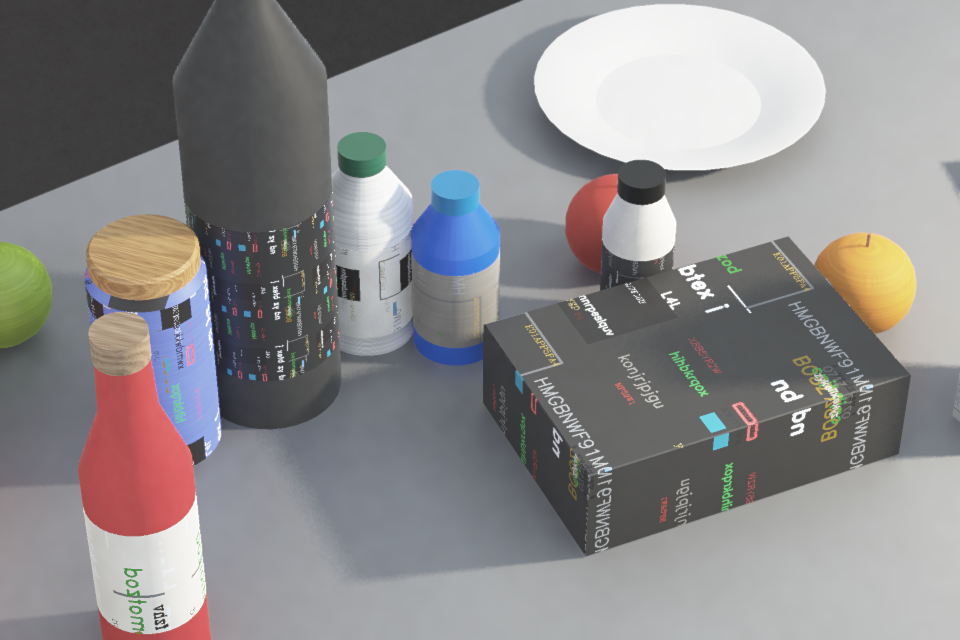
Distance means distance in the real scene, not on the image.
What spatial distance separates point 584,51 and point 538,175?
142 millimetres

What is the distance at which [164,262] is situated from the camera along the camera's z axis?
4.523ft

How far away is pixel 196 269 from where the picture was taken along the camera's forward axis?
4.560ft

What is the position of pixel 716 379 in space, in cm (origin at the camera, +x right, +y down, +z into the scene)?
(14.0, 3.5, 143.4)

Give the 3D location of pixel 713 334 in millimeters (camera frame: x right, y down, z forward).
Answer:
(142, 9, 1465)

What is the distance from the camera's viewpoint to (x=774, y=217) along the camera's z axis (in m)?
1.661

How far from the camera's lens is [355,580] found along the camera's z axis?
1.399 meters

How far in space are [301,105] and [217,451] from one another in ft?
0.802

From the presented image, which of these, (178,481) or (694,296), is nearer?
(178,481)

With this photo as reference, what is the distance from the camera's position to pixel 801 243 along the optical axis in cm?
163.9

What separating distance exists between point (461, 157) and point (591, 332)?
0.945 feet

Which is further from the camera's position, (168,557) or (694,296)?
(694,296)

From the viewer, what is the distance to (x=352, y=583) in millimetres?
1397

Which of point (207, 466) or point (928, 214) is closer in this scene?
point (207, 466)

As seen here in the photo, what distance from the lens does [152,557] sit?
4.188 feet

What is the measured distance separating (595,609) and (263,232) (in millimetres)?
289

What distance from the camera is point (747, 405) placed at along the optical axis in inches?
55.75
